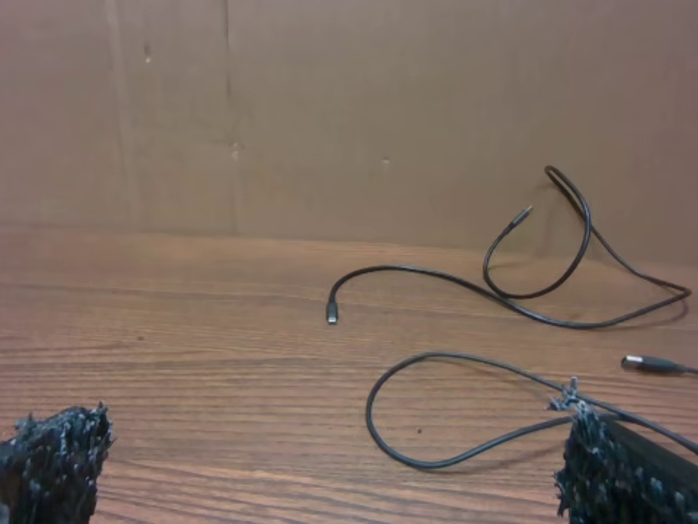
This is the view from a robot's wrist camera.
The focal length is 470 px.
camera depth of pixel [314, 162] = 59.3 cm.
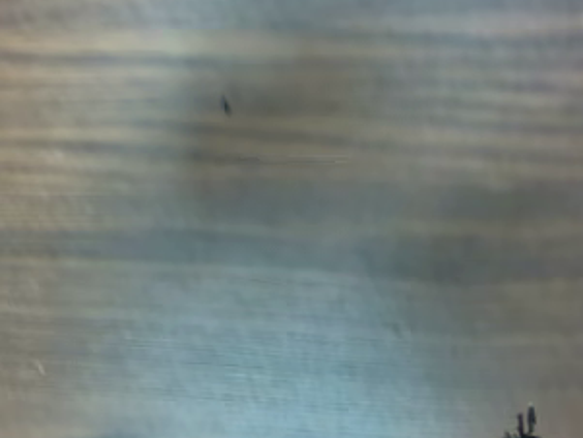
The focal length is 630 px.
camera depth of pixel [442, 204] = 22.4 cm.
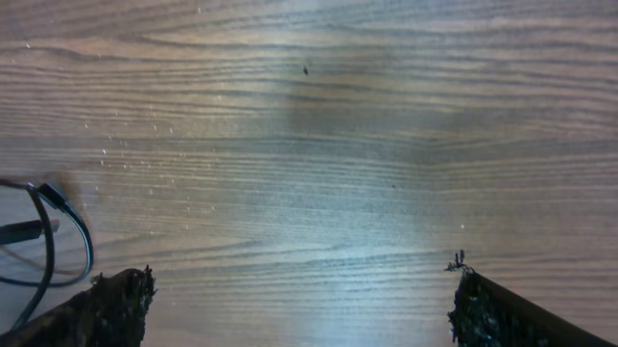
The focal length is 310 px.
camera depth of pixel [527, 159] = 20.7 cm.
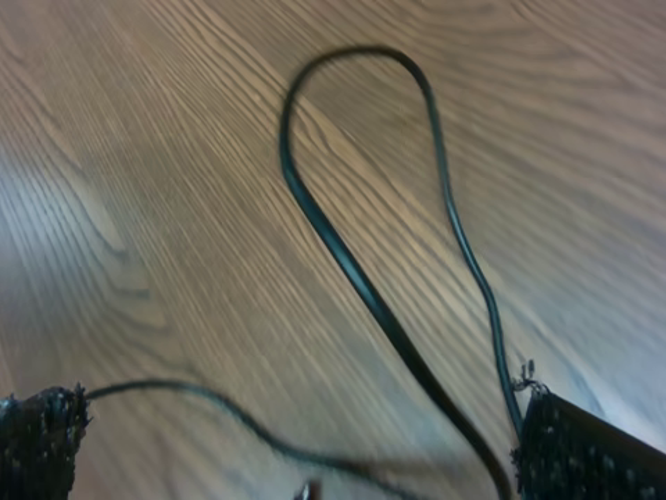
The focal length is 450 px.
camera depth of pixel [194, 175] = 30.9 cm.
